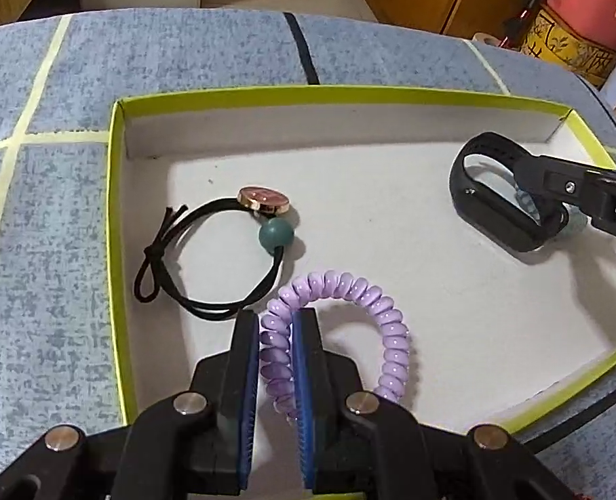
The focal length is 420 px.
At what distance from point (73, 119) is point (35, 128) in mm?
20

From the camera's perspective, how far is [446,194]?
20.1 cm

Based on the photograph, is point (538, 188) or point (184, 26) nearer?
point (538, 188)

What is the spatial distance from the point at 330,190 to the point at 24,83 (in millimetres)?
179

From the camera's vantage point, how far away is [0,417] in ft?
0.339

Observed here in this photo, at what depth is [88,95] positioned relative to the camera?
7.20 inches

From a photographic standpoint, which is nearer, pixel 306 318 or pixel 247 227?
pixel 306 318

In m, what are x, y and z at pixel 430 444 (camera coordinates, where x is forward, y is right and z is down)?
(0.070, 0.023, 0.037)

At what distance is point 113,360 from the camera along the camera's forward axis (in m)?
0.126

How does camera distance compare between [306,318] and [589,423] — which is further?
[589,423]

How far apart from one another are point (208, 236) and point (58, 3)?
52.82 inches

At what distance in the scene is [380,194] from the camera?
0.190m

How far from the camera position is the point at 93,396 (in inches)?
4.65

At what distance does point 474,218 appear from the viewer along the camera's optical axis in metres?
0.187

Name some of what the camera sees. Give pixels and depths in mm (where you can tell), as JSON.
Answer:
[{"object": "black elastic hair tie", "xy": [212, 250]}, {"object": "shallow tray", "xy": [321, 95], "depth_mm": 176}, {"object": "purple coil hair tie", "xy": [368, 304]}]

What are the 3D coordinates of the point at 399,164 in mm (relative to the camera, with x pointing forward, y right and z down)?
(203, 47, -42)

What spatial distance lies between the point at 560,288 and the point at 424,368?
0.318ft

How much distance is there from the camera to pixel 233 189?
0.173 meters
